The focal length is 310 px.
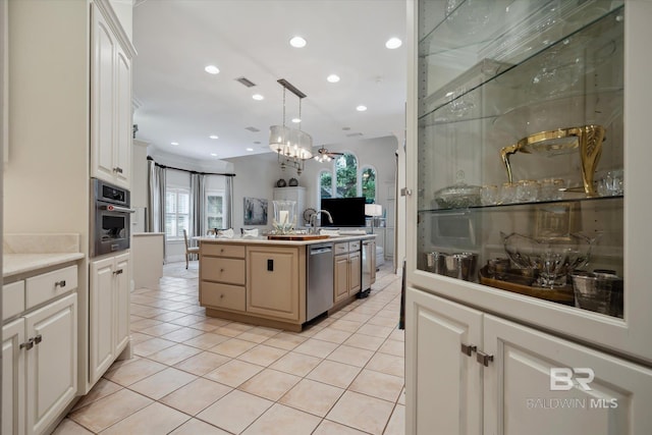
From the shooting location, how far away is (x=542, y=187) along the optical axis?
1037mm

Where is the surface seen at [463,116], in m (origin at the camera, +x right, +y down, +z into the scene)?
(0.61, -0.45, 1.37)

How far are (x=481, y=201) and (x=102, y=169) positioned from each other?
6.55 ft

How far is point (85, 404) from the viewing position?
172 cm

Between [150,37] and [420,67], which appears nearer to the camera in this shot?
[420,67]

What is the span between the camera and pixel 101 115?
1746 millimetres

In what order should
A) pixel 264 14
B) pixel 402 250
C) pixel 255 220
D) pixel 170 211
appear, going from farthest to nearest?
1. pixel 255 220
2. pixel 170 211
3. pixel 402 250
4. pixel 264 14

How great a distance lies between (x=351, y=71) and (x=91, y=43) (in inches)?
109

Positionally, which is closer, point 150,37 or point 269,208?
point 150,37

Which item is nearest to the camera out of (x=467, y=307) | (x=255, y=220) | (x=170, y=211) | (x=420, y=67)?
(x=467, y=307)

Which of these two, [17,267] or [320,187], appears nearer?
[17,267]

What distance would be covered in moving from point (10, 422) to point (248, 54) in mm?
3409

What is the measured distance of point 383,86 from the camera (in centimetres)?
414

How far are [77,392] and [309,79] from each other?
3741 millimetres

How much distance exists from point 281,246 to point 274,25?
6.82ft

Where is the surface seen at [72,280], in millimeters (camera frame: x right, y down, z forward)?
(-1261, 315, 1540)

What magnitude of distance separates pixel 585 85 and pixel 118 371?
2.90 meters

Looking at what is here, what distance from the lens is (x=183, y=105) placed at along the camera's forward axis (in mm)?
4875

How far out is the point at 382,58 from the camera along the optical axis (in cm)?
348

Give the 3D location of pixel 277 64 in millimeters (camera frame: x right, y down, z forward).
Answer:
(-564, -1782, 3605)

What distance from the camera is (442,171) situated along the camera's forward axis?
137 cm

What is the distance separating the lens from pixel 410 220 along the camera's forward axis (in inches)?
52.1

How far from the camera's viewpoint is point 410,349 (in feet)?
4.21
